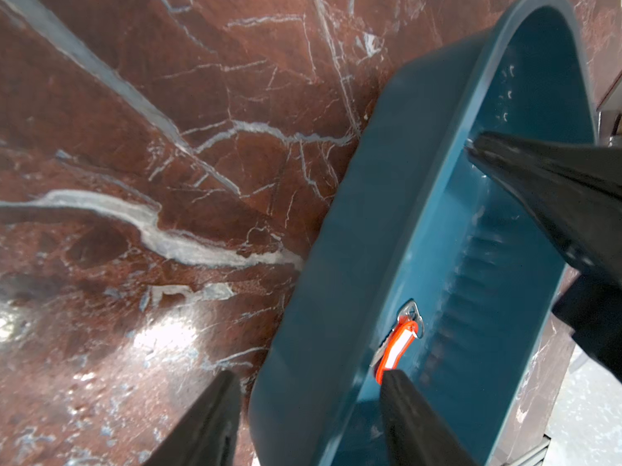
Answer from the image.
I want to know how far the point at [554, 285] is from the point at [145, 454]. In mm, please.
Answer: It comes to 244 mm.
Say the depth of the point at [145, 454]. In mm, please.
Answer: 124 mm, roughly.
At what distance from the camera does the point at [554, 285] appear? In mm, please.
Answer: Depth: 182 mm.
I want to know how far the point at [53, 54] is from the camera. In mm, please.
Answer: 81 mm, roughly.
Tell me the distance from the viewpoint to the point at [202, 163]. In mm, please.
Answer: It's about 110 mm away.
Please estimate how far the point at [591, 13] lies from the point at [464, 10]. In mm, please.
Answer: They're about 228 mm apart.
